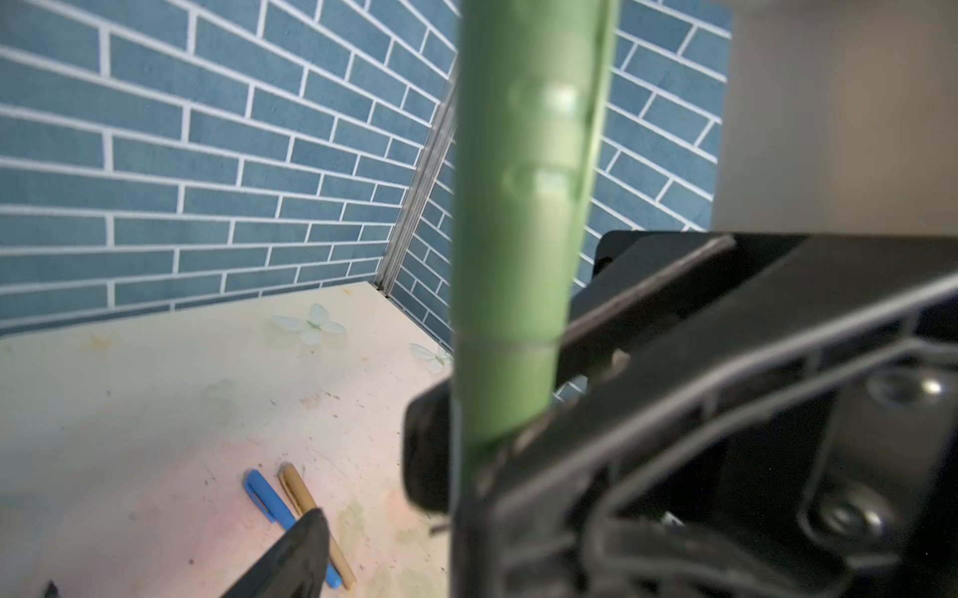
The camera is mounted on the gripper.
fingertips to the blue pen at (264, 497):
32.8 cm
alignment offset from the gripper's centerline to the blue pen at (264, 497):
20.0 cm left, then 20.6 cm down
